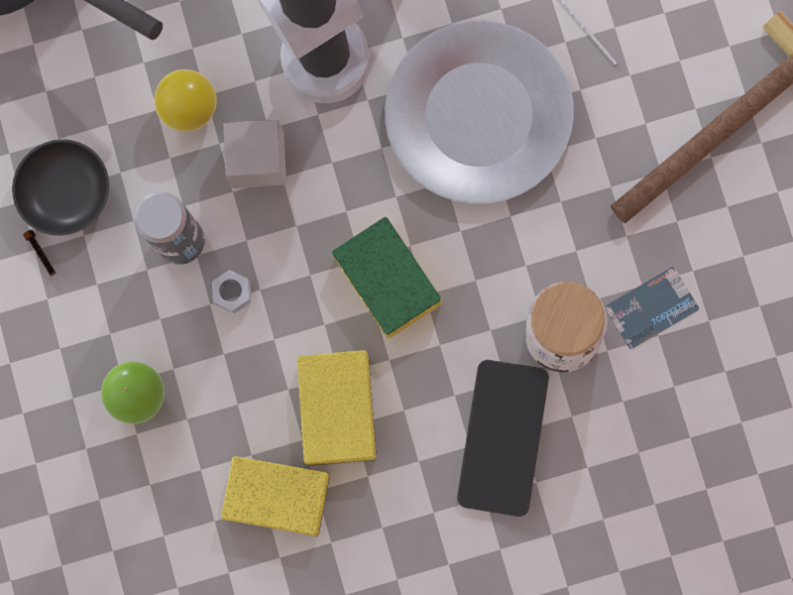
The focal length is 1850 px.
| 3D dist the spot at pixel x=371, y=432 to the spot at pixel x=582, y=19 (m) | 0.5 |
| the bolt at x=39, y=251 depth value (m) | 2.0 |
| the card at x=651, y=307 camera range (m) | 2.0 |
